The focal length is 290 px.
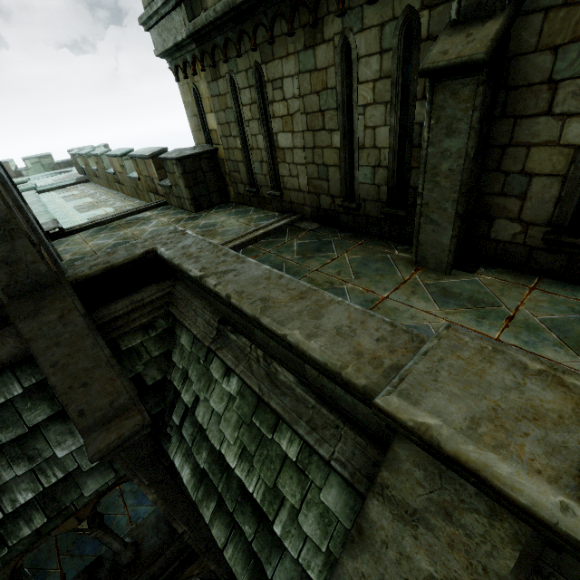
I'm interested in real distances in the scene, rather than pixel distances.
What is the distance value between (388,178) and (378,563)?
4.72 metres

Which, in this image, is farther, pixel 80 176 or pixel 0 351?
pixel 80 176

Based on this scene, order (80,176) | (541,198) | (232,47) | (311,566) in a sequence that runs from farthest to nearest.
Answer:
(80,176), (232,47), (541,198), (311,566)

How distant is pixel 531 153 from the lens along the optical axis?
131 inches

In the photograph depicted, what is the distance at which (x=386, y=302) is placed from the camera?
150 inches

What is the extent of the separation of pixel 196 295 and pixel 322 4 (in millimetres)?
4744

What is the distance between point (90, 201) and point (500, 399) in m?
16.5

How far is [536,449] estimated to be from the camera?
1336 millimetres

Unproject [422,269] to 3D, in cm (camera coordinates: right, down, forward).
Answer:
(199, -30, 434)

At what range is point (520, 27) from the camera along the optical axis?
295 cm

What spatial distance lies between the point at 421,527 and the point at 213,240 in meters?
5.87

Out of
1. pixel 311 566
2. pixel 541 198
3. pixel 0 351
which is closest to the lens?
pixel 311 566

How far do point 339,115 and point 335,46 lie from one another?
0.91 meters

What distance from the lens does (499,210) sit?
3.80 meters

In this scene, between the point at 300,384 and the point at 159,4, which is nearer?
the point at 300,384

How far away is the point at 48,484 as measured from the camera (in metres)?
3.76

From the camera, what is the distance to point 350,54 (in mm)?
4488

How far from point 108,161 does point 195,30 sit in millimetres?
10775

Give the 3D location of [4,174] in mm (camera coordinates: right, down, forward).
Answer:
(-3643, -1472, 3695)

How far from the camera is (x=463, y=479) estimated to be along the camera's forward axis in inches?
56.9

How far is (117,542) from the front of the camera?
16.0 ft

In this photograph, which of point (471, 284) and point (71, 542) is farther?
point (71, 542)

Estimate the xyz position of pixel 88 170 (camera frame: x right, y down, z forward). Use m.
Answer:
(-12.67, -7.49, 18.22)
